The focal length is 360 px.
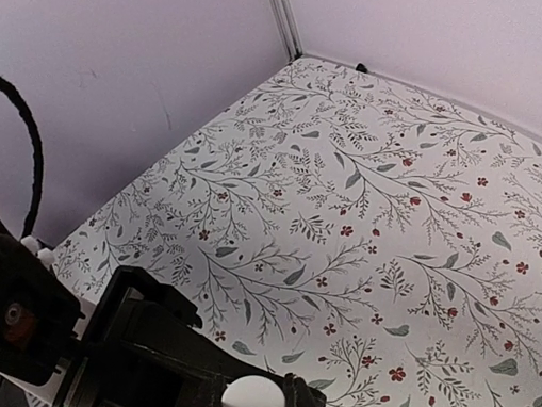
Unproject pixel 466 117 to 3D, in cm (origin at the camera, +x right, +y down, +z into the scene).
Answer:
(33.3, -14.4, 54.4)

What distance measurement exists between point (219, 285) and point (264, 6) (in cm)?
62.6

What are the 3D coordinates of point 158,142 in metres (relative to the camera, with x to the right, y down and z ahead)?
(-0.239, -0.131, 0.742)

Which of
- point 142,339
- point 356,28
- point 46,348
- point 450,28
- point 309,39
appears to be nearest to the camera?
point 46,348

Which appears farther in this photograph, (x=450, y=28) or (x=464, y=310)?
(x=450, y=28)

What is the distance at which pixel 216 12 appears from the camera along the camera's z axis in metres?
0.68

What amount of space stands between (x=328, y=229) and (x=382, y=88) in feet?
1.09

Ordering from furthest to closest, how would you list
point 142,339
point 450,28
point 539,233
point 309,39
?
1. point 309,39
2. point 450,28
3. point 539,233
4. point 142,339

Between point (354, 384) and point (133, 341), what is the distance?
29.3 cm

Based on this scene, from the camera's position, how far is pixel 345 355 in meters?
0.37

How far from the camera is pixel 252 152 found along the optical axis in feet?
2.04

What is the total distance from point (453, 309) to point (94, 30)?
0.69m

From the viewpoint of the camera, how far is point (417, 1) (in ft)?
1.69

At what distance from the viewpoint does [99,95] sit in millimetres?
608

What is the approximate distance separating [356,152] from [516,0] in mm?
349

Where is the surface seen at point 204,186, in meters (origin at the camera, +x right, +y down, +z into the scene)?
(-0.110, -0.028, 0.599)

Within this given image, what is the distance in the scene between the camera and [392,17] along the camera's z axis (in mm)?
577

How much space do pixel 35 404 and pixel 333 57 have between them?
883 millimetres

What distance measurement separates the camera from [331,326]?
394mm

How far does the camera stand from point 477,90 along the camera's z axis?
542mm

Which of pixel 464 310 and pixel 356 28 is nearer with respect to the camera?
pixel 464 310

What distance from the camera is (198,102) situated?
2.505 feet

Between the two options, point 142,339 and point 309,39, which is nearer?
point 142,339
